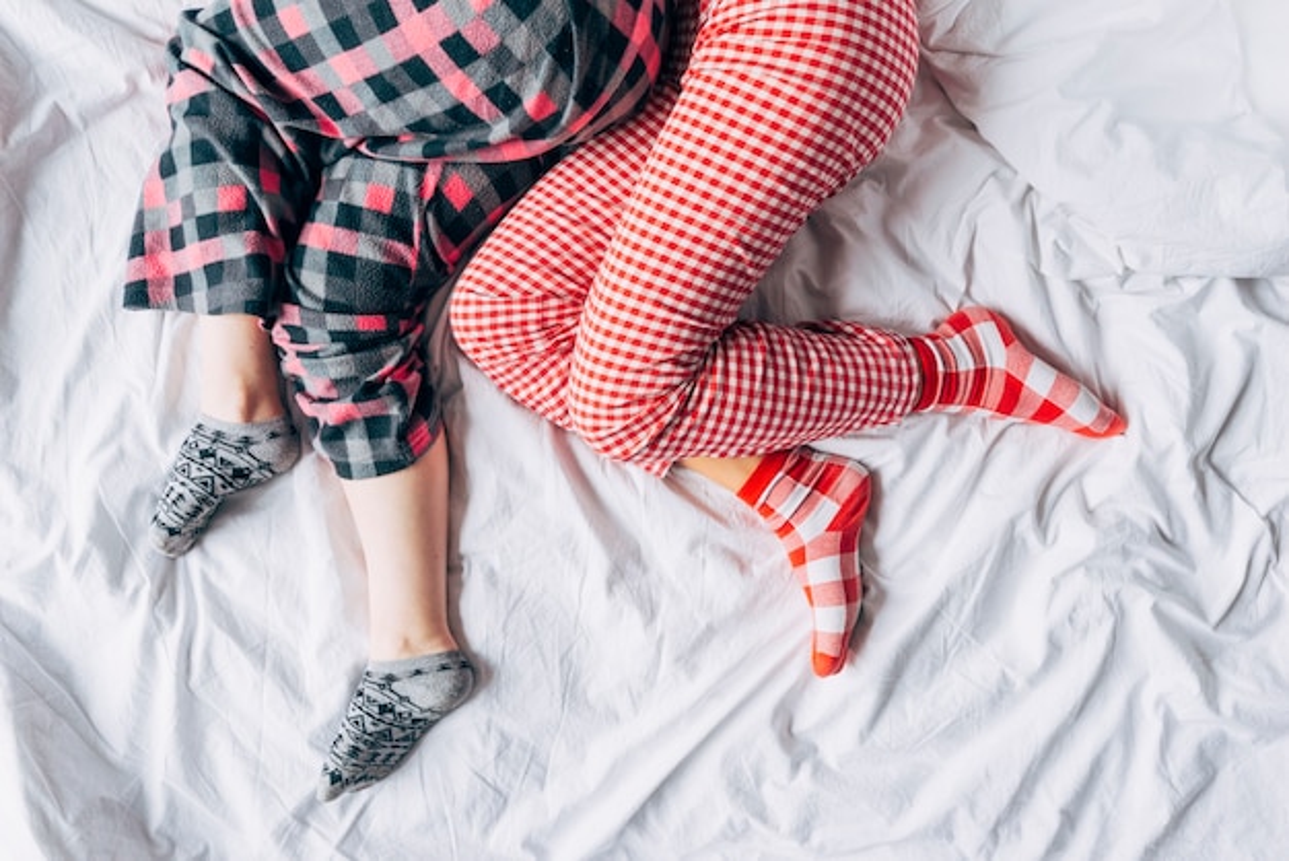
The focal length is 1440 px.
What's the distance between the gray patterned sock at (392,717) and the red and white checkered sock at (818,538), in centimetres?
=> about 49.4 centimetres
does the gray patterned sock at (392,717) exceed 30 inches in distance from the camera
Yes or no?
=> yes
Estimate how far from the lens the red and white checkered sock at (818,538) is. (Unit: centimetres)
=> about 154.3 centimetres
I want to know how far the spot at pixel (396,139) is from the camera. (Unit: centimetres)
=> about 147.0 centimetres
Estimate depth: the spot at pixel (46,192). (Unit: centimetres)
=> about 162.7 centimetres
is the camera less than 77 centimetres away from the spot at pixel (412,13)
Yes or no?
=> no
